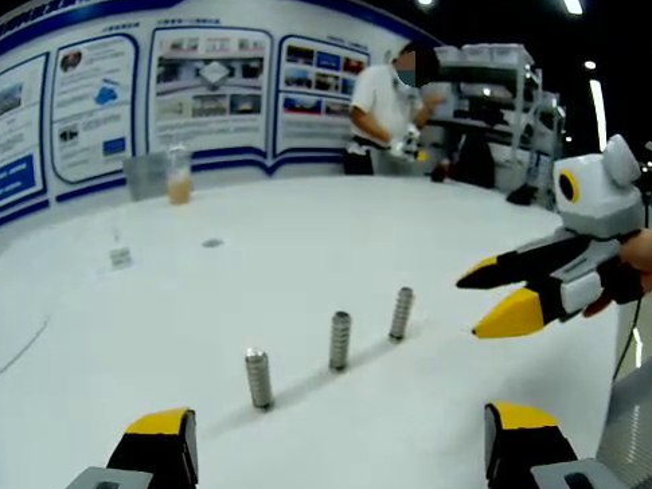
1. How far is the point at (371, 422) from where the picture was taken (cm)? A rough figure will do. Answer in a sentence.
In camera coordinates, the point at (371, 422) has a depth of 18cm.
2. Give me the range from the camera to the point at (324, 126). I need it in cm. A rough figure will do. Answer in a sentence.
From where the picture was taken, the point at (324, 126) is about 247cm away.
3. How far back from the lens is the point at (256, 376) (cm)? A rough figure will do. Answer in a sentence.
The scene depth at the point at (256, 376) is 17cm.
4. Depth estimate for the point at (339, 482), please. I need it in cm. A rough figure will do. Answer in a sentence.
Relative to the camera, the point at (339, 482) sits at a depth of 13cm.
